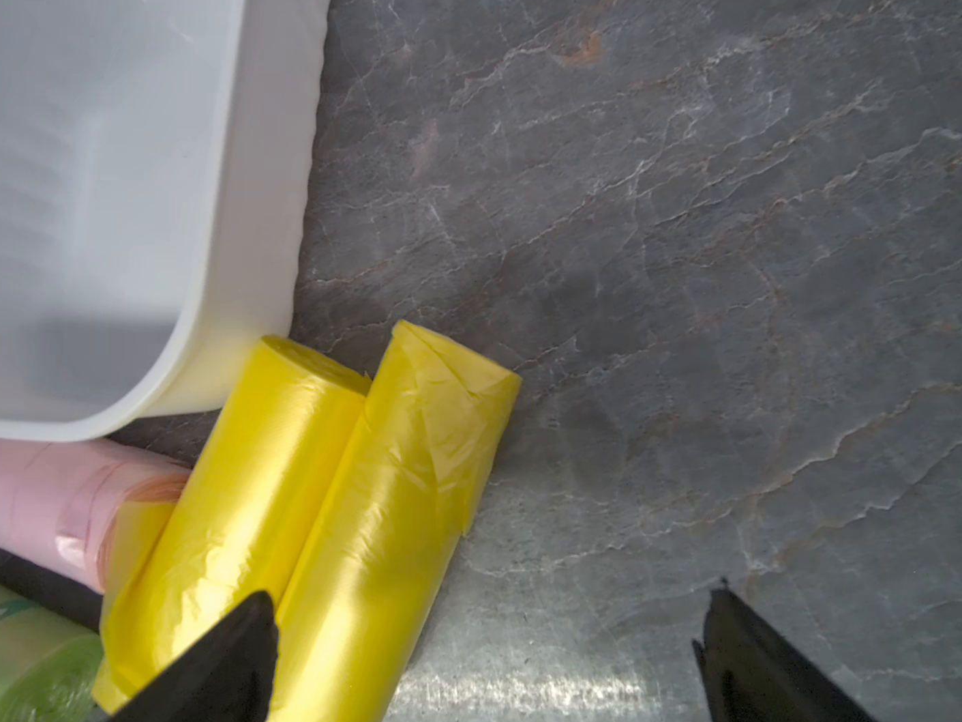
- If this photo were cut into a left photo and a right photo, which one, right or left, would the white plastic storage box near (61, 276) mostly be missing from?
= right
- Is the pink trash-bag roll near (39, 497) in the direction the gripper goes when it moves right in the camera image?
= no
